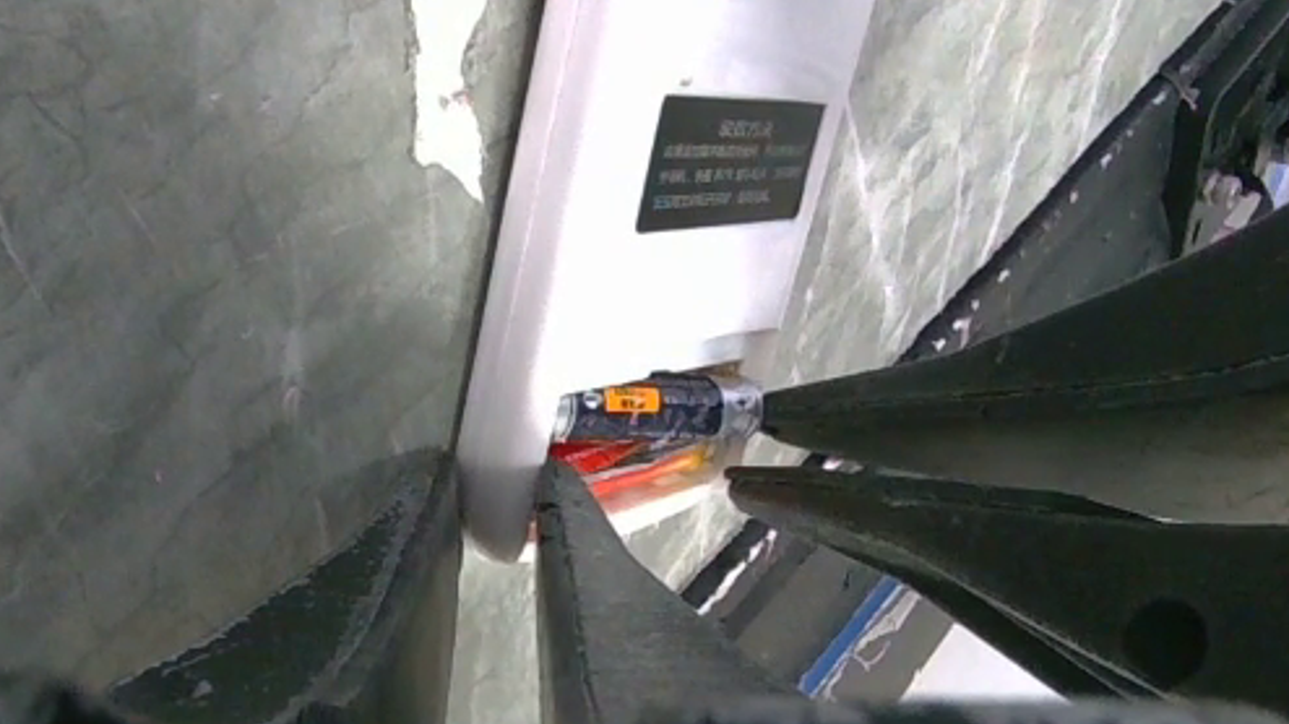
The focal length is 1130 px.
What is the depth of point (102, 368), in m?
0.112
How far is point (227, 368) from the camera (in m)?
0.123
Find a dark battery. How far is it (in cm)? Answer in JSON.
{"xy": [665, 407], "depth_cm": 16.1}
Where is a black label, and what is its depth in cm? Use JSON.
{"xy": [735, 144], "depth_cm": 14.7}
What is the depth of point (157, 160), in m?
0.109
